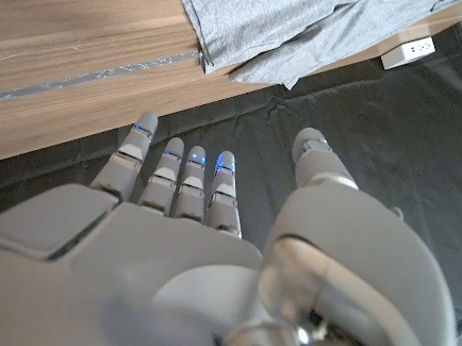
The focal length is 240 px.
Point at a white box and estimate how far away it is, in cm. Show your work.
Position in the image: (412, 50)
Endpoints: (382, 61), (433, 44)
Size in the image = √((433 − 382)² + (61 − 44)²) = 54 px
Physical size ≈ 17.5 cm
Depth = focal length × physical size / size in the image = 240 × 17.5 / 54 = 77.8 cm
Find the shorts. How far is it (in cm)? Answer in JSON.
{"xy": [323, 5], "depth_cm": 29.8}
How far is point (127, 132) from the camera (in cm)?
53.9
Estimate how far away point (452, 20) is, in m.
0.68
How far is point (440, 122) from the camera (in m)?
0.82
